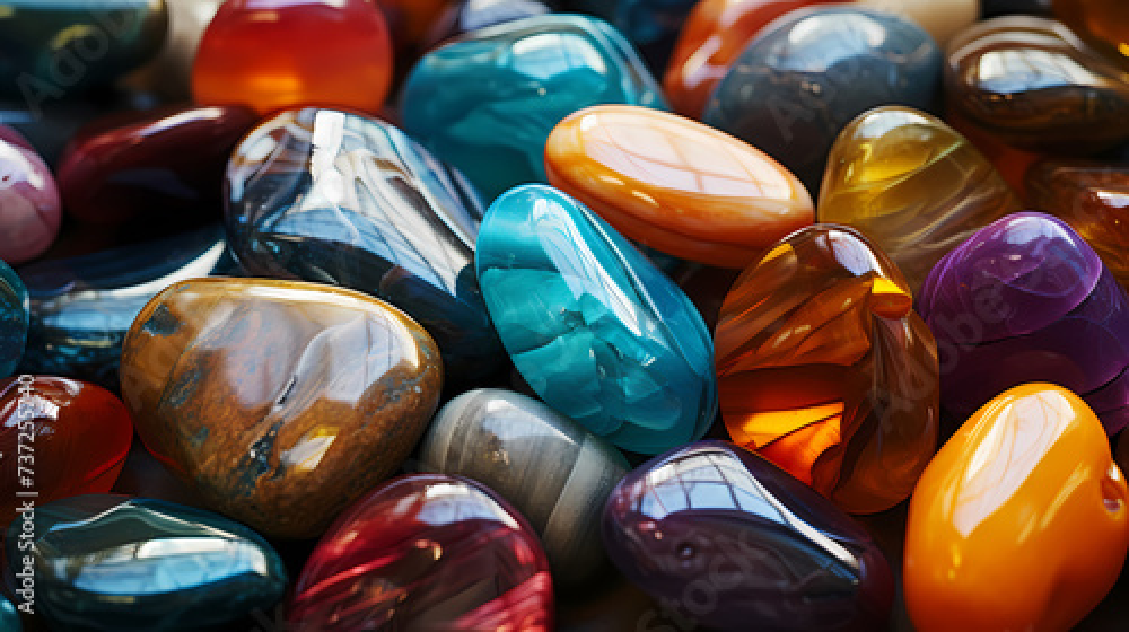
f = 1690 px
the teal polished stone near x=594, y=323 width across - 15 mm
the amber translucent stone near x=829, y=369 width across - 20 mm
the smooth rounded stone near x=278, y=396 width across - 22 mm
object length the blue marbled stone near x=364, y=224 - 33 mm
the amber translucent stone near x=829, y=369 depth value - 148 mm
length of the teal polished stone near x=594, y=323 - 28 mm
